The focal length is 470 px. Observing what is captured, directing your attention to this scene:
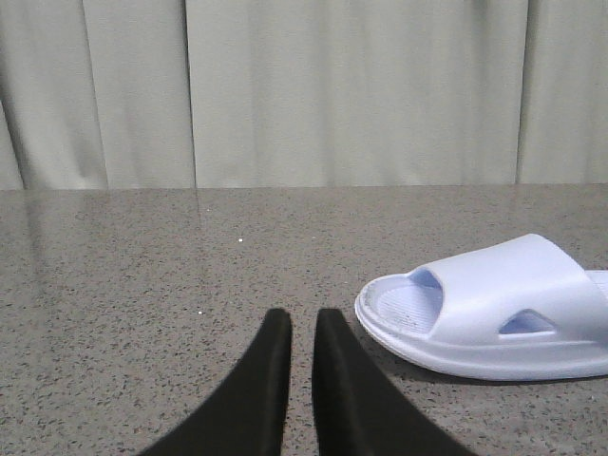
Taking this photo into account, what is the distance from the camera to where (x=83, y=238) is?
1.555 ft

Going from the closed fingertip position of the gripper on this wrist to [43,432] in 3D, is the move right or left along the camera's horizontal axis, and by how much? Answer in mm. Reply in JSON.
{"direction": "left", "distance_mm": 127}

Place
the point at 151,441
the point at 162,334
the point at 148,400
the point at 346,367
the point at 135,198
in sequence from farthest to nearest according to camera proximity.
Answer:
the point at 135,198, the point at 162,334, the point at 148,400, the point at 151,441, the point at 346,367

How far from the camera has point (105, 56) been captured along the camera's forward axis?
1.905 ft

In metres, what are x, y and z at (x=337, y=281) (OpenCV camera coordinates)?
(0.026, 0.058, 0.375)

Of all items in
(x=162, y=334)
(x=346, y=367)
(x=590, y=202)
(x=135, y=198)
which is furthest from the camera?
(x=135, y=198)

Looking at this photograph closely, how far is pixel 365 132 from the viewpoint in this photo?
2.098ft

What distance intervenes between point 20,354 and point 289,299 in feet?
0.574

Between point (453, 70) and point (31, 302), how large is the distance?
52.4 cm

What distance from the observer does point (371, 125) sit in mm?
635

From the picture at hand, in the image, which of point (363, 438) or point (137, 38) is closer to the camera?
point (363, 438)

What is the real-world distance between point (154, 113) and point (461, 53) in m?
0.399

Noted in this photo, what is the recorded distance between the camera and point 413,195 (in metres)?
0.592

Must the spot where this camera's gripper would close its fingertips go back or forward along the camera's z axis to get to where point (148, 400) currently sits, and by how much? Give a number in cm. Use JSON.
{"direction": "forward", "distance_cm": 13.5}

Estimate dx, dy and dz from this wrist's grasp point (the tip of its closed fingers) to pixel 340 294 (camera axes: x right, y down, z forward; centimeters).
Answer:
(2.8, 3.1, 23.9)

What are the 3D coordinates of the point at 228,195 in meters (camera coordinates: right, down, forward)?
(-0.099, -0.018, 0.607)

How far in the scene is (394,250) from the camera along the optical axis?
432mm

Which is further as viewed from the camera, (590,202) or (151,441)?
(590,202)

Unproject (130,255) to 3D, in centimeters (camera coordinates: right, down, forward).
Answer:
(-16.0, 4.2, 43.3)

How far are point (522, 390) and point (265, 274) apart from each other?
207 mm

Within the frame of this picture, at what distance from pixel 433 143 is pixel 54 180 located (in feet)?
1.711

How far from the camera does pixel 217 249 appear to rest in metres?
0.441

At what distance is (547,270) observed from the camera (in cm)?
26.5

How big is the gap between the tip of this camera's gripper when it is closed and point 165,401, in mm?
167

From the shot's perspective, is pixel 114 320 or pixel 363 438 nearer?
pixel 363 438

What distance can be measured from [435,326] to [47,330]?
252 millimetres

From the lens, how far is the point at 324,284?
0.370 m
